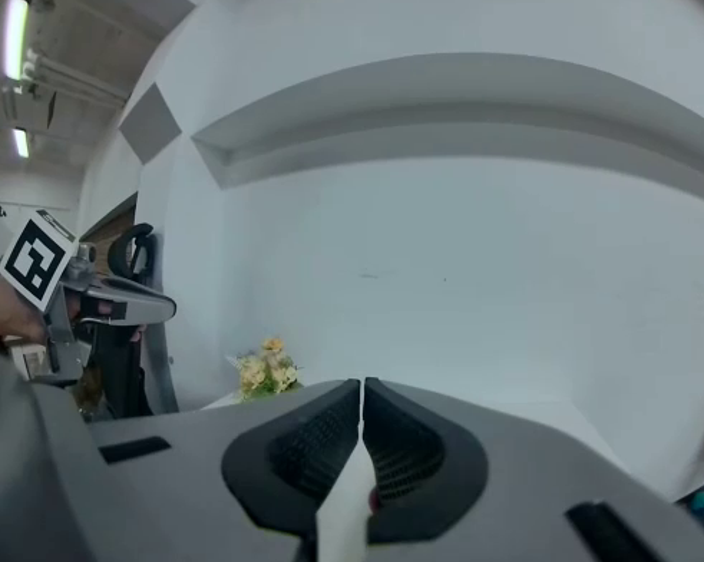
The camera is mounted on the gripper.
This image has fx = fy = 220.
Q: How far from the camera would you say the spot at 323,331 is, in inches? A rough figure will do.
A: 23
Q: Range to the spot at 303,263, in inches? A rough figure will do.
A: 23
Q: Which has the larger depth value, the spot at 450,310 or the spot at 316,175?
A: spot at 316,175
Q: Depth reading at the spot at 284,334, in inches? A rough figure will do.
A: 25
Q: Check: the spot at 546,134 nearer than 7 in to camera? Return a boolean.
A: False
